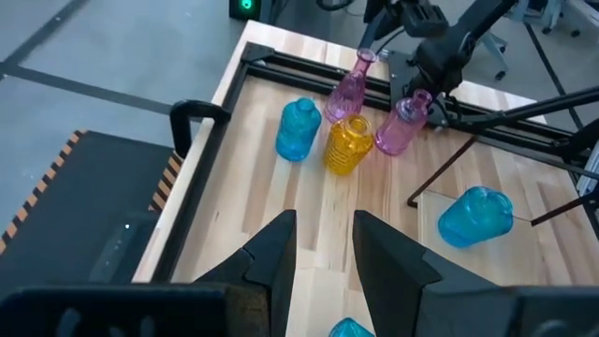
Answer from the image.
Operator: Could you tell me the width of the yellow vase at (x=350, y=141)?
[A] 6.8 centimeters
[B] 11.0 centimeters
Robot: [A]
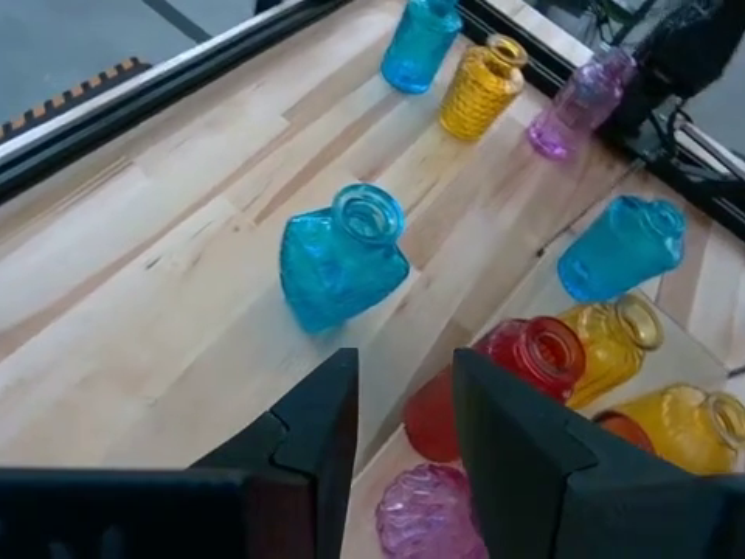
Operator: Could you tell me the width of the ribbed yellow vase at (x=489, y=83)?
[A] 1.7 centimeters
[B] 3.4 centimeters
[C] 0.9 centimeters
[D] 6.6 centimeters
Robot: [D]
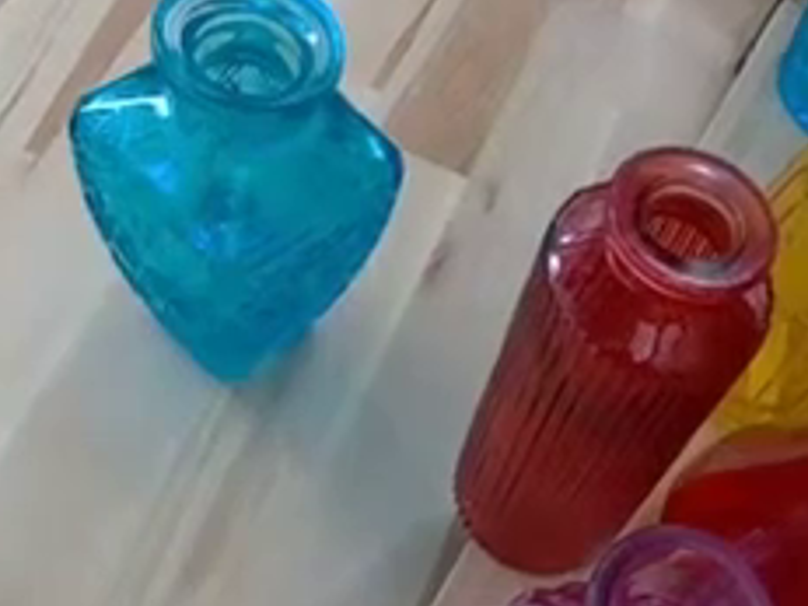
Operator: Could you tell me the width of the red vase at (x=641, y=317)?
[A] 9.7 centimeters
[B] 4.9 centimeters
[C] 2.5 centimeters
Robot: [B]
